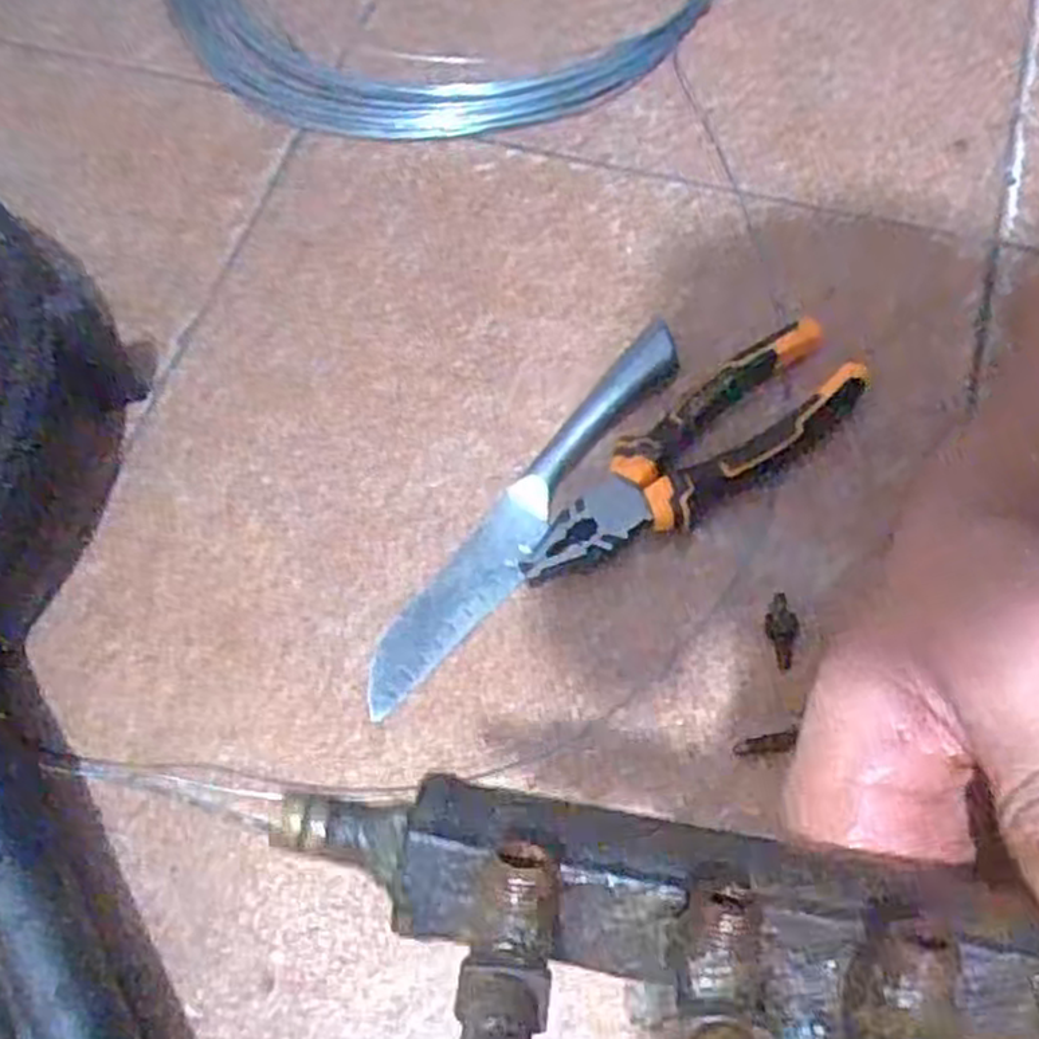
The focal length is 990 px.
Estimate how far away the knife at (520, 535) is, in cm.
47.2
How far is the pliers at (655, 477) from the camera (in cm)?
47.6
